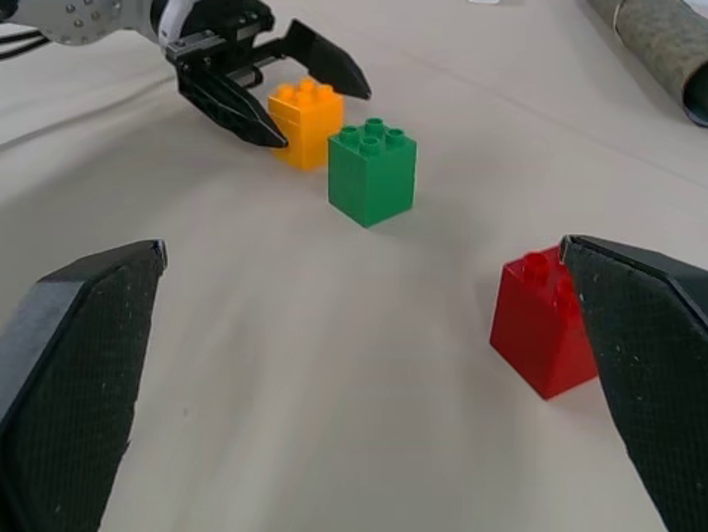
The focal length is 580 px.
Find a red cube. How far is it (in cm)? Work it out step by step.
Position in the image: (548, 317)
Opposite edges: (514, 262), (559, 394)
Size in pixels = sqrt((559 - 514)**2 + (394 - 262)**2) = 139 px
Actual size ~ 4.8 cm
Distance = focal length * actual size / size in pixels = 580 * 4.8 / 139 = 20.0 cm
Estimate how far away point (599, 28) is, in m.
0.576
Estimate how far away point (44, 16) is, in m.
0.344
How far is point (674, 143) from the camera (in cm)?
36.1
